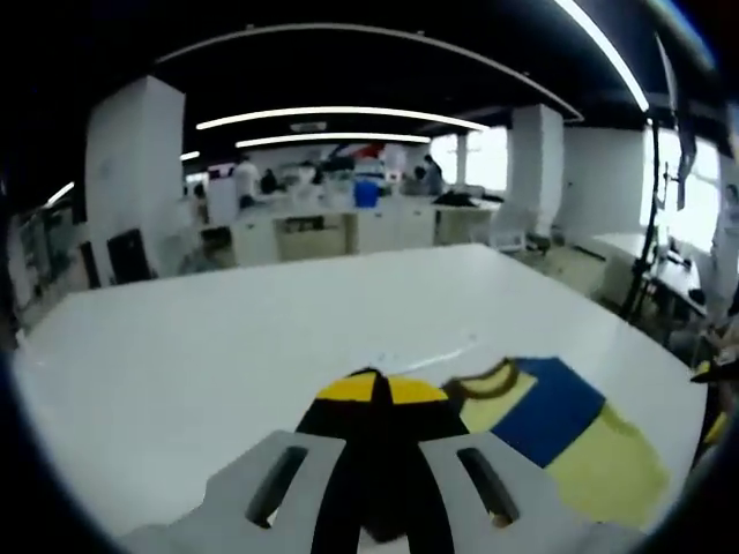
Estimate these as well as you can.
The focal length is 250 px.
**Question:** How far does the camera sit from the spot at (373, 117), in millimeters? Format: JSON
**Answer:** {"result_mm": 5430}

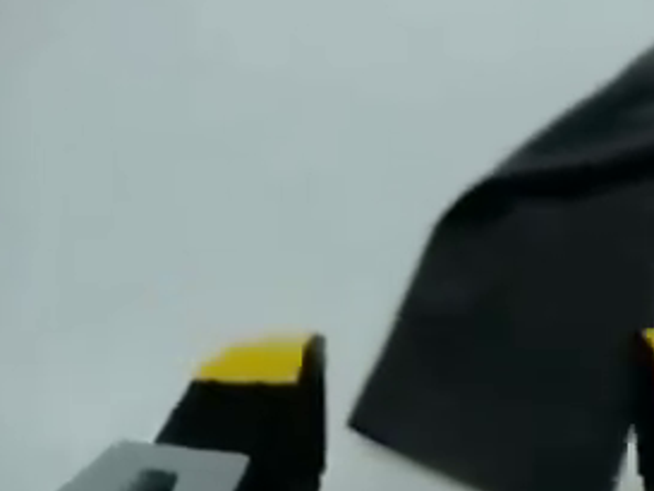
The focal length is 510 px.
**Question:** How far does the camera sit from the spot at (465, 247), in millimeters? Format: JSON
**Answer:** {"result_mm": 194}

